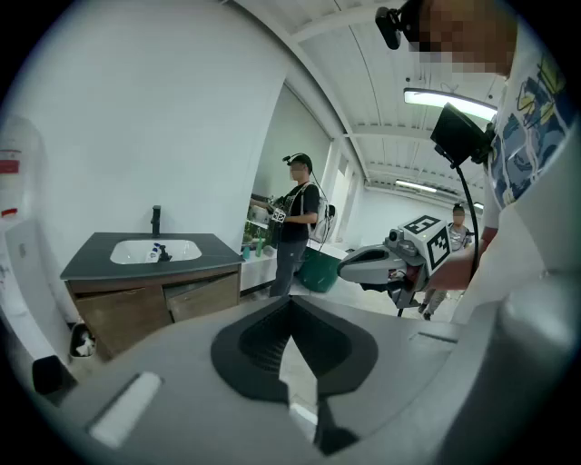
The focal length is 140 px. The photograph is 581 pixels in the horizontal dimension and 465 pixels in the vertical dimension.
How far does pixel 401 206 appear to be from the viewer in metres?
3.327

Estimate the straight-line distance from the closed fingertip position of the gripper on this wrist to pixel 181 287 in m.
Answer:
0.607

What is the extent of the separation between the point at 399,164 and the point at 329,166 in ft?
6.501

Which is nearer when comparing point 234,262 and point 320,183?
point 234,262

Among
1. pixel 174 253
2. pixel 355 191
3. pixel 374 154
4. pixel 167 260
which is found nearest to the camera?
pixel 167 260

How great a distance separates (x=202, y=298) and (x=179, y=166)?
2.516 feet

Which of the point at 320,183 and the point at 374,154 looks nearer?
the point at 320,183

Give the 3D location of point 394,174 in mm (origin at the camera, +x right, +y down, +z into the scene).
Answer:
(2616, -1443, 2845)

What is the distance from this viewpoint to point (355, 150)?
103.46 inches

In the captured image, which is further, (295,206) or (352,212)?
(352,212)

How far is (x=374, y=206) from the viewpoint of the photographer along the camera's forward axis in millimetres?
3796

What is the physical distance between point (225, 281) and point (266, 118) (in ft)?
4.228

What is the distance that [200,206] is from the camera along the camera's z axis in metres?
0.832

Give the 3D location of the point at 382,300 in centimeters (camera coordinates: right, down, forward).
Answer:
(150.6, 113.3, 187.5)

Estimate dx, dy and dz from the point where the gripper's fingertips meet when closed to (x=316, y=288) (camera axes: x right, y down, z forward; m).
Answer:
(0.344, 0.744, 1.710)

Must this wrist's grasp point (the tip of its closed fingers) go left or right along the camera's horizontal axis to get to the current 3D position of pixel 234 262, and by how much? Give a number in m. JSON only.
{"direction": "left", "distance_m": 0.286}

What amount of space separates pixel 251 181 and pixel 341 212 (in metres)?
2.593

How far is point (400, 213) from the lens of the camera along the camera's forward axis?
131.90 inches

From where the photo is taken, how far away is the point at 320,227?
110.8 cm

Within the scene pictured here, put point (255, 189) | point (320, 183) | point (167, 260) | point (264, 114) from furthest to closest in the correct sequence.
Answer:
point (320, 183), point (255, 189), point (264, 114), point (167, 260)

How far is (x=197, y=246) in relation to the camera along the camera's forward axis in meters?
0.681

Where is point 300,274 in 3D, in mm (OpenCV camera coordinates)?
(132, 651, 2004)

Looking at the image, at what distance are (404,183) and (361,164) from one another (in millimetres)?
1180

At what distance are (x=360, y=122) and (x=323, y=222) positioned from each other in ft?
6.993

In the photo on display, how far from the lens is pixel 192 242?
2.364ft

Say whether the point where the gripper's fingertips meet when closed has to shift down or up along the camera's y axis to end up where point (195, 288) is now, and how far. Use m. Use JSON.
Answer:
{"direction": "down", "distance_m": 0.199}

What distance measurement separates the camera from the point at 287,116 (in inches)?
51.11
